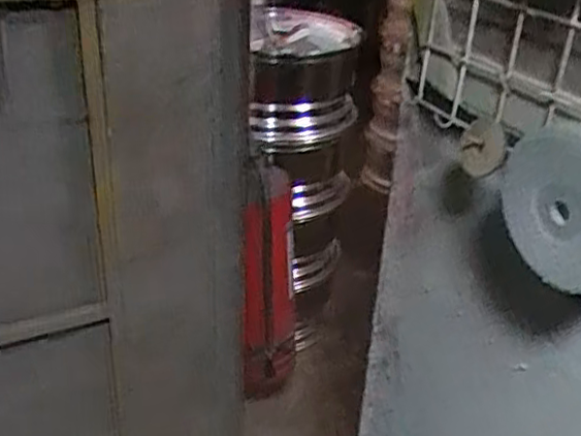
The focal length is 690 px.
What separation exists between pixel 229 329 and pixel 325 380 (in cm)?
60.9

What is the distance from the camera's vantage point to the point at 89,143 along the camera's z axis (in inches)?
48.15

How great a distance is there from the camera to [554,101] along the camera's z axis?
0.528 m

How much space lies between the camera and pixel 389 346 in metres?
0.851

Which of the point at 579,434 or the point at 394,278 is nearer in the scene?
the point at 579,434

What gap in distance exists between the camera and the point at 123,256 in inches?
55.08

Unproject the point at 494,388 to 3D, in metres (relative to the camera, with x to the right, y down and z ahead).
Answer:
(0.205, 0.171, 0.685)

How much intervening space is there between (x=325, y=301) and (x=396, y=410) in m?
1.187

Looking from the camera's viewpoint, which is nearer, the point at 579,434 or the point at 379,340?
the point at 579,434

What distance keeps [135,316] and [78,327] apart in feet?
0.426

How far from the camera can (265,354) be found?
1.573 metres

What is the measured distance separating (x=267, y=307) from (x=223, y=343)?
0.142m

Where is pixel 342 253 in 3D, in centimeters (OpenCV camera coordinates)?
(14.8, 10.2, 197.3)

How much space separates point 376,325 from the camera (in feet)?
2.797

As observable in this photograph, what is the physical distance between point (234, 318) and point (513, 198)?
926 mm

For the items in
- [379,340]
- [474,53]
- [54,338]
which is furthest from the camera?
[54,338]

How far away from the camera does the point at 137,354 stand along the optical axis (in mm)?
1396

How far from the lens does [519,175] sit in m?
0.537

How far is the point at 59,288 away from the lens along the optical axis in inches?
58.96

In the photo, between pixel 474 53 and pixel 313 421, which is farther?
pixel 313 421

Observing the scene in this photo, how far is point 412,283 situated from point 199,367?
2.498 feet

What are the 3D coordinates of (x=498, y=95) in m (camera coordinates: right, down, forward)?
(0.178, -0.104, 0.583)

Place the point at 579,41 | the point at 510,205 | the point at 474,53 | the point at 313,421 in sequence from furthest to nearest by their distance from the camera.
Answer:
the point at 313,421 > the point at 474,53 > the point at 510,205 > the point at 579,41
